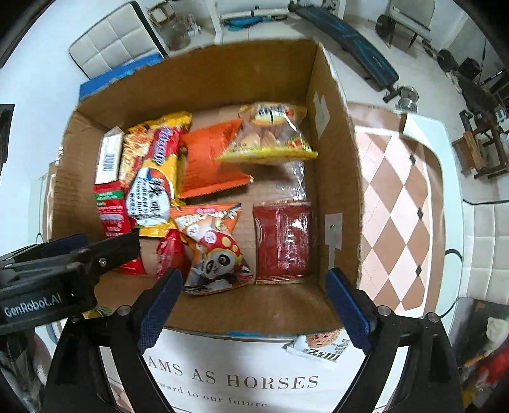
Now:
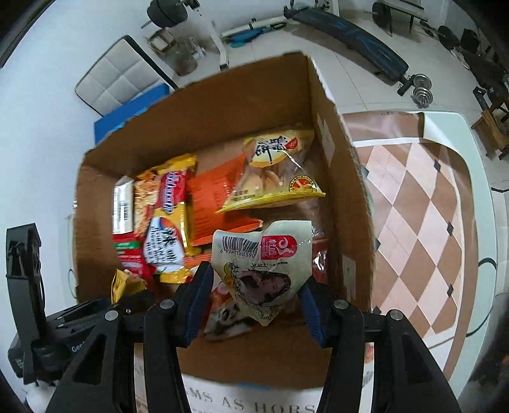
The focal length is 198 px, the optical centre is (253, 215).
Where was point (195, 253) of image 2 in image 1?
[181, 204]
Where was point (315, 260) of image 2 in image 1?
[298, 220]
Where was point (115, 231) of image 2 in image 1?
[97, 181]
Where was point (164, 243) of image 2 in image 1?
[150, 194]
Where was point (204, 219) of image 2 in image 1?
[196, 170]
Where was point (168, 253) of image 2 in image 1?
[152, 205]
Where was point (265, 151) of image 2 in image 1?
[267, 112]
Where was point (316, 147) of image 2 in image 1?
[307, 123]
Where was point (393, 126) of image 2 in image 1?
[377, 118]
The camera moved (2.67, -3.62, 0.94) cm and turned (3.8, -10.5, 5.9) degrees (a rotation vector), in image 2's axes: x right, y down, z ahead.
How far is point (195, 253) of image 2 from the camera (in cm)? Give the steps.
Same point in image 1: (181, 204)
Lens distortion: small
With the camera's turn undone = (181, 204) rotated by (-3.8, 10.5, -5.9) degrees = (220, 223)
Disparity in y = 223 - 253 = -30 px
Pixels from centre = 223 - 215 = 8 px
Depth = (focal length × move down - pixels from centre × move ahead) / disparity = (198 × (-3.62) - 8 × 0.94) / (-30) = (-716.76 - 7.52) / (-30) = -724.28 / (-30) = 24.1 cm
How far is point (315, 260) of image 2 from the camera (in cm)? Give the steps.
Same point in image 1: (298, 220)
Lens distortion: small
With the camera's turn undone = (298, 220) rotated by (-3.8, 10.5, -5.9) degrees = (339, 227)
Disparity in y = 227 - 260 = -33 px
Pixels from centre = 227 - 215 = 12 px
Depth = (focal length × move down - pixels from centre × move ahead) / disparity = (198 × (-3.62) - 12 × 0.94) / (-33) = (-716.76 - 11.28) / (-33) = -728.04 / (-33) = 22.1 cm
